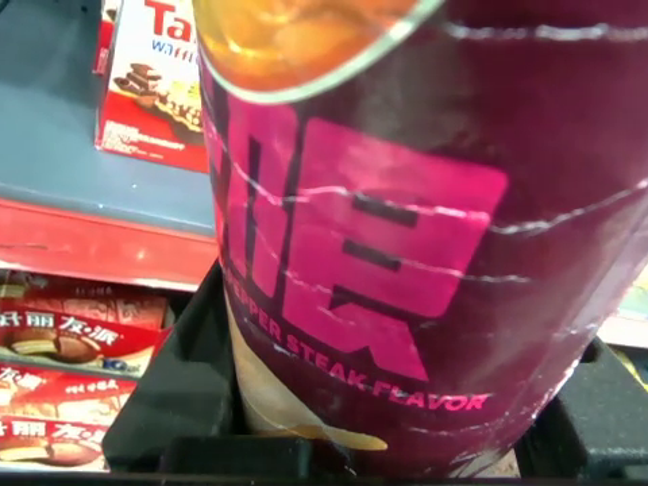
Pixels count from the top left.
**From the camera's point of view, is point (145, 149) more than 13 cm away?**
Yes

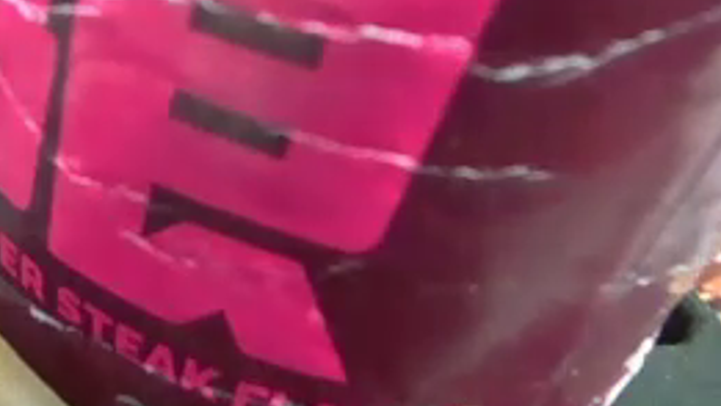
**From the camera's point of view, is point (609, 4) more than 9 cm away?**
No

